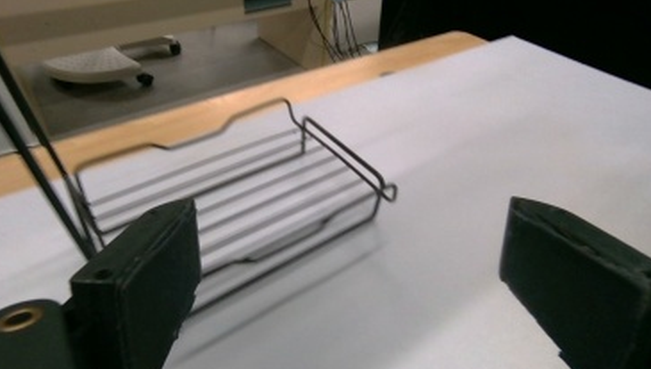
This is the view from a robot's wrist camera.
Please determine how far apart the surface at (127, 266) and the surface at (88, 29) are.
140.5 centimeters

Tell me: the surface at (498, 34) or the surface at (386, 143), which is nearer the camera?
The surface at (386, 143)

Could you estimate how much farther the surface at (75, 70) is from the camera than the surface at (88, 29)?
35.4 centimeters

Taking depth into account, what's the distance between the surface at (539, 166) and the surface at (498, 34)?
119.3 centimeters

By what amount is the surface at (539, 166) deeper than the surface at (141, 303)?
33.8 centimeters

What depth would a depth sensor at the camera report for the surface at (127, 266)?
6.3 centimeters

